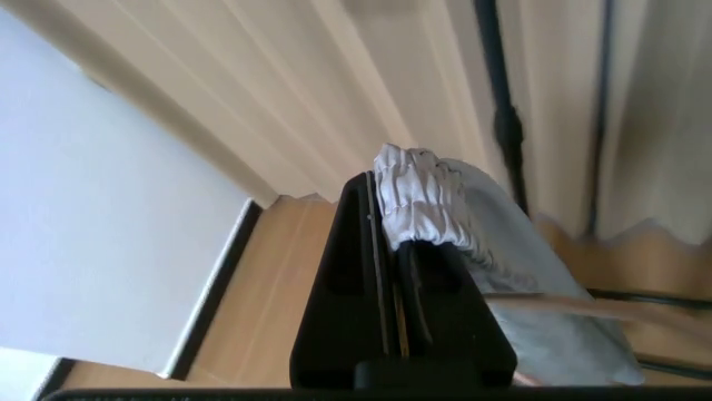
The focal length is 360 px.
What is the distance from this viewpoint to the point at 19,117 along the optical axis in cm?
103.8

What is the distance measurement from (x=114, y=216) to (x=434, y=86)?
1.173m

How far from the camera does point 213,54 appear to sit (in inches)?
35.87

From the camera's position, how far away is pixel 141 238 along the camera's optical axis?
136.7 cm

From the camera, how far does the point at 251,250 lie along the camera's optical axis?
1.756m

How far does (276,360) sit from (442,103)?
1.145m

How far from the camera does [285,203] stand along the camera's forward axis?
178.7 cm

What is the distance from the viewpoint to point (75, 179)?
116.4 centimetres

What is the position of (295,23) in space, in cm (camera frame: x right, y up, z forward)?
(-11.6, 35.6, 73.5)

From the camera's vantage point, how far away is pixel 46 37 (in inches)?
39.67

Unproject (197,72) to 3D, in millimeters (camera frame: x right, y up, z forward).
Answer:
(-441, 361, 1031)

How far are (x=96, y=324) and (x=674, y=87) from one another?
1737mm

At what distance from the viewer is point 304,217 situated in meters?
1.683

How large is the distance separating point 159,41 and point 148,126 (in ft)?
1.458

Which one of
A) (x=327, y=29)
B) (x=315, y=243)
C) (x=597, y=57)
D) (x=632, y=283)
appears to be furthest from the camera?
(x=315, y=243)

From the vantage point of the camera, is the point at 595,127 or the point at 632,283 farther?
the point at 632,283

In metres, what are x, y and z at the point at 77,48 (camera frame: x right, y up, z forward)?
(-0.811, 0.445, 1.062)

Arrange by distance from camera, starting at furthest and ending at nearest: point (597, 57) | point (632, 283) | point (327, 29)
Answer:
1. point (632, 283)
2. point (327, 29)
3. point (597, 57)

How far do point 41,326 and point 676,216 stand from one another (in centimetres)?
186.0

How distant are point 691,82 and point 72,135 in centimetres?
155.5

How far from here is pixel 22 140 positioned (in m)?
1.052

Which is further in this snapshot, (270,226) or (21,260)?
(270,226)

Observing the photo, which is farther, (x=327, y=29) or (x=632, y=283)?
(x=632, y=283)
